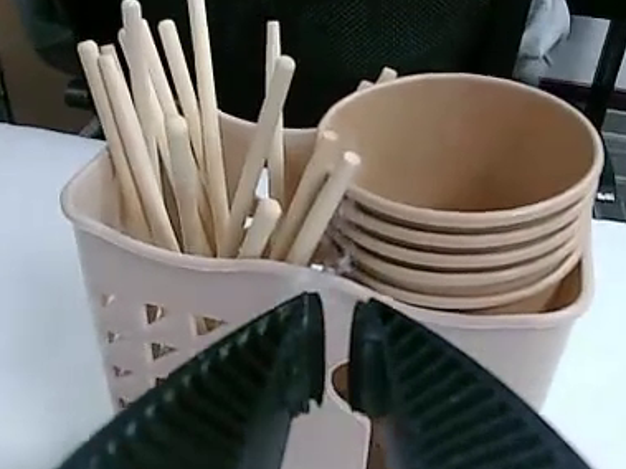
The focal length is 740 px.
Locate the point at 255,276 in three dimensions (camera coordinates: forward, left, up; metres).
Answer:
(0.189, 0.014, -0.011)

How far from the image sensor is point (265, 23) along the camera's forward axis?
0.624 meters

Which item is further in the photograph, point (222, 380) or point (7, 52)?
point (7, 52)

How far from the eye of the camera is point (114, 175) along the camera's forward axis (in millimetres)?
229

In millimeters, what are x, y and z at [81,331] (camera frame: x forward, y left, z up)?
(387, 116, -48)

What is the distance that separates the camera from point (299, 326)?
0.132 meters

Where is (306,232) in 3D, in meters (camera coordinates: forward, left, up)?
(0.182, 0.002, 0.001)

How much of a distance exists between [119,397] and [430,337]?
145mm

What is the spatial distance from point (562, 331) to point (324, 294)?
5.9 cm

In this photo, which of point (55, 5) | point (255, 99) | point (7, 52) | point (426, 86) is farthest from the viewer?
point (7, 52)

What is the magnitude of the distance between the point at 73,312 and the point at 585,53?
6.074ft

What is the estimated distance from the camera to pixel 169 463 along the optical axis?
3.75 inches

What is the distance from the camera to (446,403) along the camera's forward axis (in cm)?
10.6

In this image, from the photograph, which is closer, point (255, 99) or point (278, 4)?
point (278, 4)

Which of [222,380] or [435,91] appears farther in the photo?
[435,91]

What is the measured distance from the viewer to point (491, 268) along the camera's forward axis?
0.557 feet

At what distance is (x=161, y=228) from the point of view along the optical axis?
0.233 metres

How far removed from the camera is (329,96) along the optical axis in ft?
2.206

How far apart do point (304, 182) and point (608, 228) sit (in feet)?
1.141

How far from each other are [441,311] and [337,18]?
1.536ft

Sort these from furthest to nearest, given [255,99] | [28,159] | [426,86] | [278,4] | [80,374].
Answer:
[255,99] → [278,4] → [28,159] → [80,374] → [426,86]

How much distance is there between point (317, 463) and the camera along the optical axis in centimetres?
23.4

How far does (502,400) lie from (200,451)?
0.138 ft
